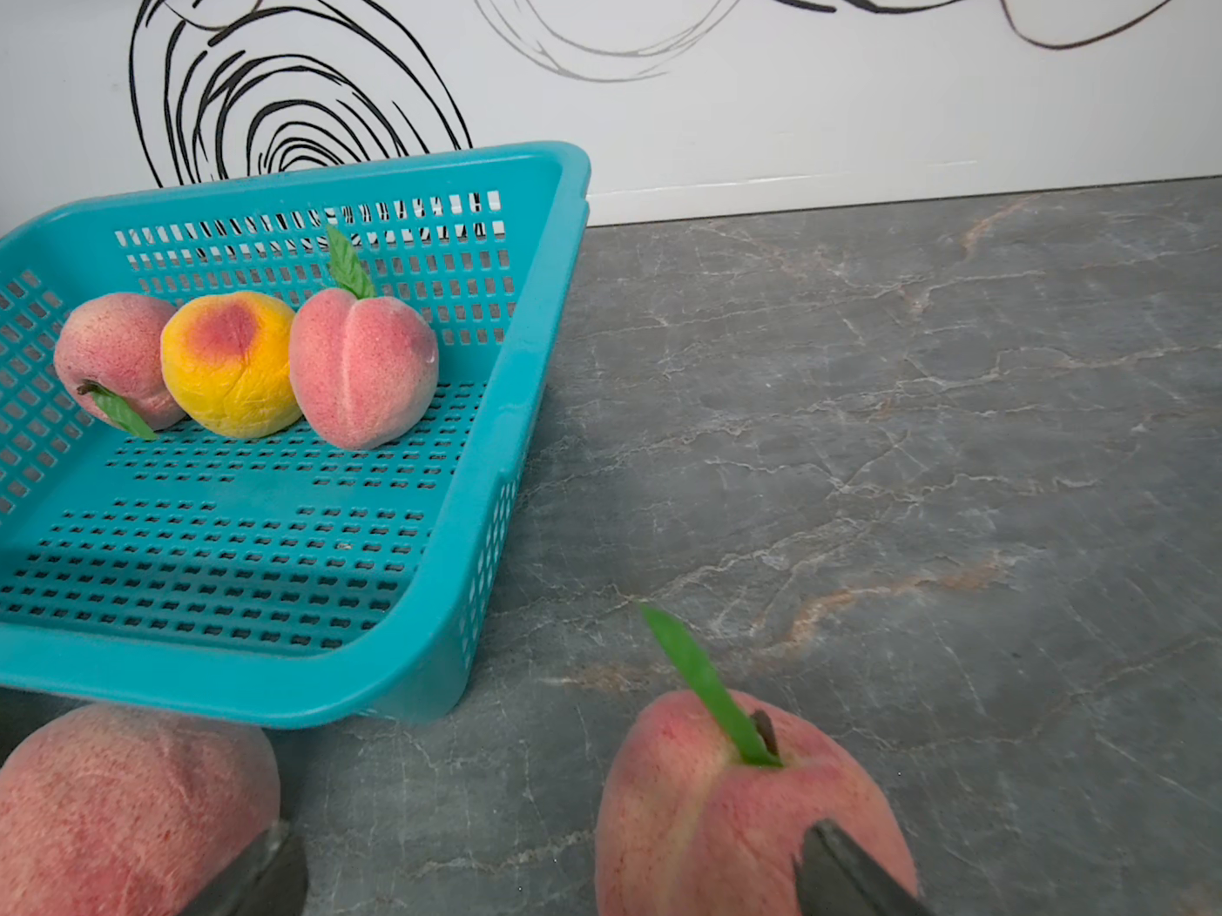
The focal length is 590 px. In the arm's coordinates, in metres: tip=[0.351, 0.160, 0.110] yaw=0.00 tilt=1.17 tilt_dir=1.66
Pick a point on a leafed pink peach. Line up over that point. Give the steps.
Leafed pink peach: at (713, 839)
Where the gripper would land: (609, 851)
Offset right in the image: about 0.024 m
Offset up in the image: about -0.001 m
Image right, in the arm's axes = (cos(yaw), sin(yaw)) = (cos(0.00), sin(0.00)) = (1.000, 0.000)
Image up, in the arm's axes = (-sin(yaw), cos(yaw)) = (0.000, 1.000)
Move = offset right * image right + offset up * image up = 0.024 * (1.000, 0.000) + (-0.001) * (0.000, 1.000) = (0.024, -0.001) m
Goal = tip + move = (0.351, 0.160) + (0.024, -0.001) = (0.375, 0.159) m
Length of the move = sqrt(0.024^2 + (-0.001)^2) = 0.024 m
Lined up before moving (within 0.02 m)? 0.024 >= 0.02, so no
